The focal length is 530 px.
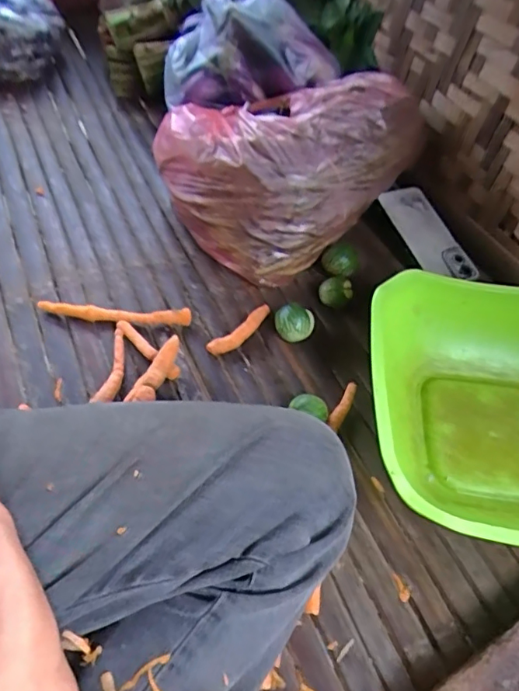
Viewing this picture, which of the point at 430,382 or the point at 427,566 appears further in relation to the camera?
the point at 430,382

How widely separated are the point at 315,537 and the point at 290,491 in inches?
1.43

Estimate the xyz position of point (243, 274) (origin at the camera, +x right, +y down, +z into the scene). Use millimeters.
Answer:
(-20, -88, 652)

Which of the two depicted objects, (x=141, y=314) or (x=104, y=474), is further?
(x=141, y=314)

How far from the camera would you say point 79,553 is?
31.6cm

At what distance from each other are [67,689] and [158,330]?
40.0 cm

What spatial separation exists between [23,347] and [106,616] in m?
0.357

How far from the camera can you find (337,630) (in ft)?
1.432

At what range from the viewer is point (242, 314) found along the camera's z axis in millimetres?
636

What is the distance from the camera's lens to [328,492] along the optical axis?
362mm

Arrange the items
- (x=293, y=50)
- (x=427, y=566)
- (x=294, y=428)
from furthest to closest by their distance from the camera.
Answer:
(x=293, y=50)
(x=427, y=566)
(x=294, y=428)

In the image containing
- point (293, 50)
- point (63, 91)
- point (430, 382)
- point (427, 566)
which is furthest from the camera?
point (63, 91)

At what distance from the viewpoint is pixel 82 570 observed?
309 mm

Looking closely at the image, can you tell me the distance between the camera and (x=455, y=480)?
0.515 meters

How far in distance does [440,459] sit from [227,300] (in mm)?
303

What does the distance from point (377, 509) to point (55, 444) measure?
30.2cm

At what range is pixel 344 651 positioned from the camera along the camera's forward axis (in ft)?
1.393

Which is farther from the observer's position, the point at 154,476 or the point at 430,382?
the point at 430,382

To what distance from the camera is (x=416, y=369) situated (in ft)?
1.926

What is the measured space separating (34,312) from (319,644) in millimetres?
462

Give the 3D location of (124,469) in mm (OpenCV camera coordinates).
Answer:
(-87, 80, 341)

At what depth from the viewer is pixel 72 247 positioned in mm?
694

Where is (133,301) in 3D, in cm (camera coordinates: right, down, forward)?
(-15.4, -5.3, 64.2)
